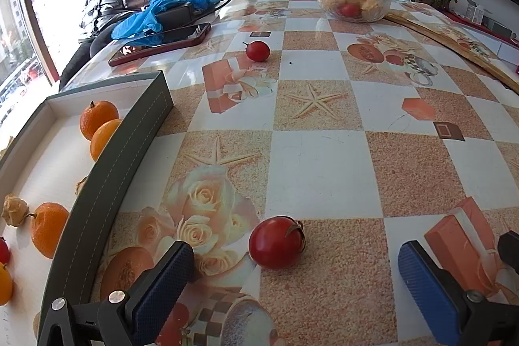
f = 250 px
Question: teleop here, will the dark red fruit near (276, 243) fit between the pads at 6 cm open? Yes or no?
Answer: yes

